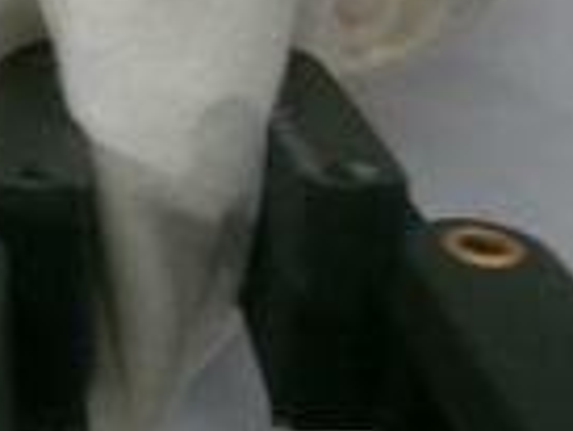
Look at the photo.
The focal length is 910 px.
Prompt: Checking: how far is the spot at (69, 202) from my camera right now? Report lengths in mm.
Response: 76

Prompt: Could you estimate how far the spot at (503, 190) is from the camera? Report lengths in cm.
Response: 13.6

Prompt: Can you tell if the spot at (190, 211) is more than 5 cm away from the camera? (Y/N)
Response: Y.

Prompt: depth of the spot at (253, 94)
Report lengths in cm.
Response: 8.7

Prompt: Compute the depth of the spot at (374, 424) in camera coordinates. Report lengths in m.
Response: 0.087

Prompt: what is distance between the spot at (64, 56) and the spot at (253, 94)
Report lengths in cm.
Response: 1.9

